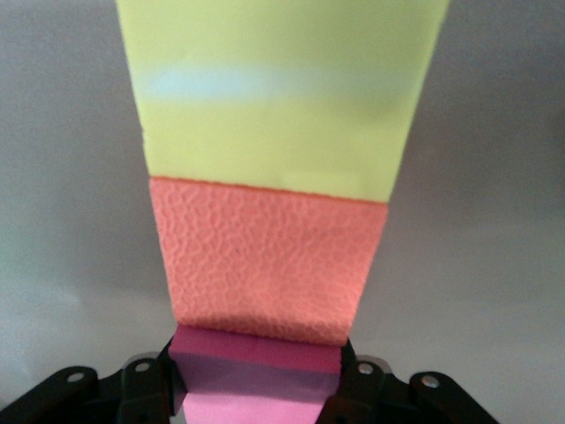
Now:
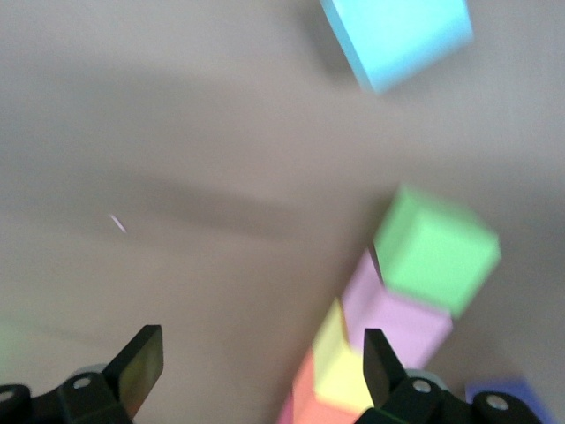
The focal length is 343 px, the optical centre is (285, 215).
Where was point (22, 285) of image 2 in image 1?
out of view
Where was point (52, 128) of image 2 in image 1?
out of view
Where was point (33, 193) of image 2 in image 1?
out of view
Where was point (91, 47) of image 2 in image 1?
out of view
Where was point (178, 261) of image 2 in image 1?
out of view
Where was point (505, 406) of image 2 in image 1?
on the gripper
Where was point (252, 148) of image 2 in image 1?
out of view
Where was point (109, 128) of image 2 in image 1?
out of view
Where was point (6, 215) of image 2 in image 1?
out of view
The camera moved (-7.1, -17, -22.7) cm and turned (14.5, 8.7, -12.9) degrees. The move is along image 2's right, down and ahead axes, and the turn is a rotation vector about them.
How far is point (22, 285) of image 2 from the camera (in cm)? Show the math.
Same point in image 1: out of view, so can't triangulate
Depth by eye ≈ 35.3 cm
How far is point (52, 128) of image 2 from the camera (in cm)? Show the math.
Same point in image 1: out of view, so can't triangulate
Depth by eye ≈ 29.0 cm
